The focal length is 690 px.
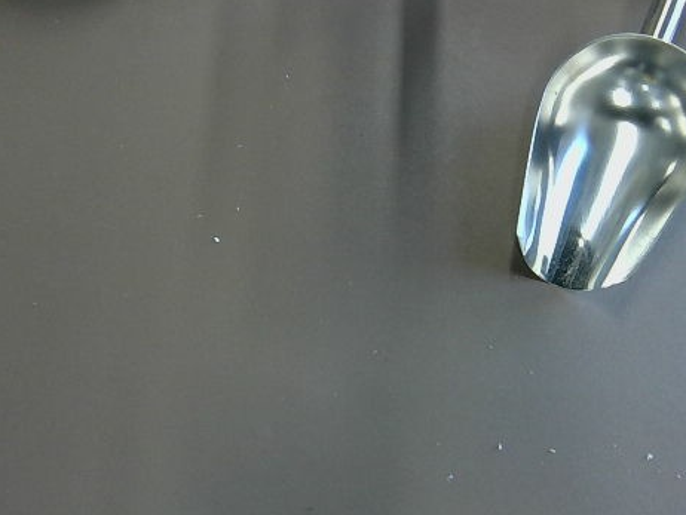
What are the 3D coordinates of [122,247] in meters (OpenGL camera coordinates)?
(-0.136, 0.006, -0.427)

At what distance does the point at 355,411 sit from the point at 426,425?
0.041 meters

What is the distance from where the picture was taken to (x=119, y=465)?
39.1cm

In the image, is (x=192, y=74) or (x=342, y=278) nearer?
(x=342, y=278)

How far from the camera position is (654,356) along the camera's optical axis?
0.384 metres

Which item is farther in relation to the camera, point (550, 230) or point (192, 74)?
point (192, 74)

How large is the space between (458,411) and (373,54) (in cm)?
23.4

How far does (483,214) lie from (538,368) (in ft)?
0.317

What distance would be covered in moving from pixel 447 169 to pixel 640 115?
0.116 m

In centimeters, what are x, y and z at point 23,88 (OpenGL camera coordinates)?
(-21.4, 11.3, -46.2)

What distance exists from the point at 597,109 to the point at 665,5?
0.070m

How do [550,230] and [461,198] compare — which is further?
[461,198]

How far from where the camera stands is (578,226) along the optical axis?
391 mm

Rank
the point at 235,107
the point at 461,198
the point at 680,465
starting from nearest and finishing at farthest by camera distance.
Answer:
the point at 680,465 < the point at 461,198 < the point at 235,107

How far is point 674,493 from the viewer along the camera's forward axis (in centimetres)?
36.5

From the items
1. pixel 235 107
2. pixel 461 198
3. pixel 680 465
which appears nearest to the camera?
pixel 680 465

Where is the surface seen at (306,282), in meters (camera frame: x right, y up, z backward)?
(-0.022, -0.015, -0.412)

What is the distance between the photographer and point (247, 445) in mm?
389

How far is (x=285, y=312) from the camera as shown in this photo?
0.408m

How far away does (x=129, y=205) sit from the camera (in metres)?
0.434

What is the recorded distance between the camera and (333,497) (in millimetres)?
378

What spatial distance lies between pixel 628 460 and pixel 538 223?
13.8 centimetres

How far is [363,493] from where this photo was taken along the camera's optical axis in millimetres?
377
